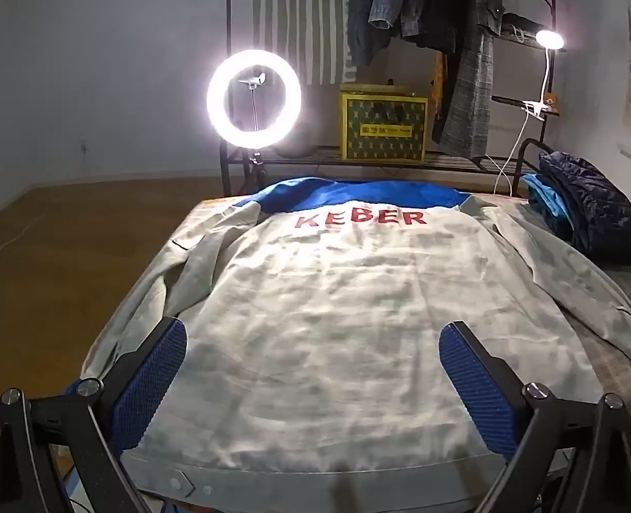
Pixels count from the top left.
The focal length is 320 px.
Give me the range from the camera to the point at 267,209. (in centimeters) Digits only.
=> 66.1
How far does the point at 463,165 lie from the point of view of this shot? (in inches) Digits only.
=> 49.7
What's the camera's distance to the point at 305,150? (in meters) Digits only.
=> 1.275
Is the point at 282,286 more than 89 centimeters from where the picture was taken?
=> no
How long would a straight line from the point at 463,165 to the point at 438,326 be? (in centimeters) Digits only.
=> 111.8
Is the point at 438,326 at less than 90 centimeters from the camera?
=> yes
